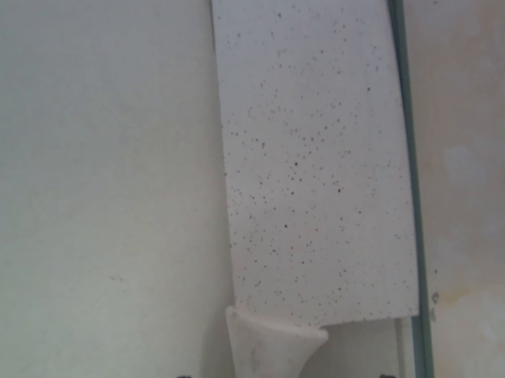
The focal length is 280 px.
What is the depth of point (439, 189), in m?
0.109
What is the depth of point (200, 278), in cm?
10.6
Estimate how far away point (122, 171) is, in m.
0.105
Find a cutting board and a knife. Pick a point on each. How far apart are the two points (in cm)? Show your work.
Cutting board: pixel (72, 177), depth ≈ 10.5 cm
Knife: pixel (309, 155), depth ≈ 10.3 cm
Offset in the image plane ≈ 9.0 cm
Depth offset = 10.5 - 10.3 = 0.2 cm
Distance = sqrt(offset in the image plane^2 + depth offset^2) = sqrt(9.0^2 + 0.2^2) = 9.0 cm
